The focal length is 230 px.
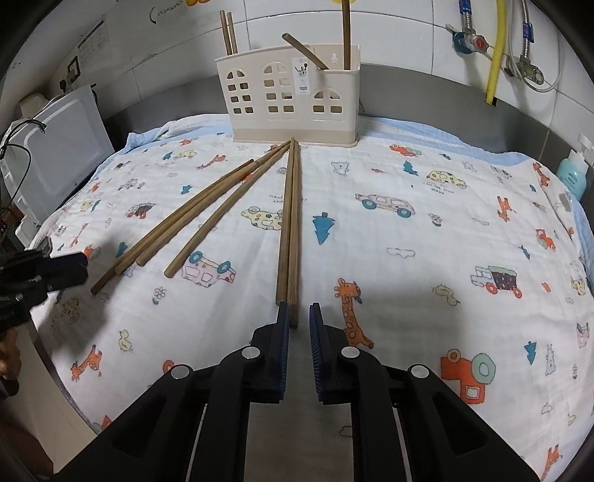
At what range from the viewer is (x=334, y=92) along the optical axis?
224 mm

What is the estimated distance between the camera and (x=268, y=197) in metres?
0.215

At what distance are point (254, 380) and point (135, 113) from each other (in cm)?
65.6

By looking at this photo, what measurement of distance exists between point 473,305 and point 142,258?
27.3 centimetres

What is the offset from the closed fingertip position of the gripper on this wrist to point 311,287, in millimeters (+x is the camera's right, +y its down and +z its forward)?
(9, -14, 18)

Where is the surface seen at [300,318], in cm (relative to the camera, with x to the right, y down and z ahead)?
(0.3, 4.0, 13.4)

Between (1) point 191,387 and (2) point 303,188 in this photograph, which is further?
(2) point 303,188

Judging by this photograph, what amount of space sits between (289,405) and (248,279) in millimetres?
88

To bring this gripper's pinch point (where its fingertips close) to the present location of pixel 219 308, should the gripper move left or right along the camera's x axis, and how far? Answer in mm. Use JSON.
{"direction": "left", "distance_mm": 52}

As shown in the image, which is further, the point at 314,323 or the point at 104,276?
the point at 104,276

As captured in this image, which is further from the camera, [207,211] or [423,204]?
[207,211]

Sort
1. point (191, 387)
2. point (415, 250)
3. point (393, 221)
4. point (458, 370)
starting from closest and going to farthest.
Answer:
point (191, 387)
point (458, 370)
point (415, 250)
point (393, 221)

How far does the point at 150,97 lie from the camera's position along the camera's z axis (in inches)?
14.36

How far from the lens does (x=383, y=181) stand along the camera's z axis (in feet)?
0.720

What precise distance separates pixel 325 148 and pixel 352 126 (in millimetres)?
48

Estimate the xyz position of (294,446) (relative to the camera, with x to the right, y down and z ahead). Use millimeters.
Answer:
(-1, 99, 85)

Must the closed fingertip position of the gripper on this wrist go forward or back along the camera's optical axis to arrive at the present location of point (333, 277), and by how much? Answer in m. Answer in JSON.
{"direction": "forward", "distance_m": 0.021}

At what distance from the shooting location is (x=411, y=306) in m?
0.130

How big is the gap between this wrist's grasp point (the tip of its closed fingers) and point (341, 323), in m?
0.026

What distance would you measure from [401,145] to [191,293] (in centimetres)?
32.0

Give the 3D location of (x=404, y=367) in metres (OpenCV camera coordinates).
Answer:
(0.061, 0.065, 0.106)

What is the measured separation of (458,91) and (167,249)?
489 mm

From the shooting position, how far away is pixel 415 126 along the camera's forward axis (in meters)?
0.318

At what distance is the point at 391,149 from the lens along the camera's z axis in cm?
27.2

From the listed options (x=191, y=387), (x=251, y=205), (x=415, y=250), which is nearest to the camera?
(x=191, y=387)

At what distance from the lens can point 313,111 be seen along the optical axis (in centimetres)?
25.0

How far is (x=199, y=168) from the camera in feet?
0.906
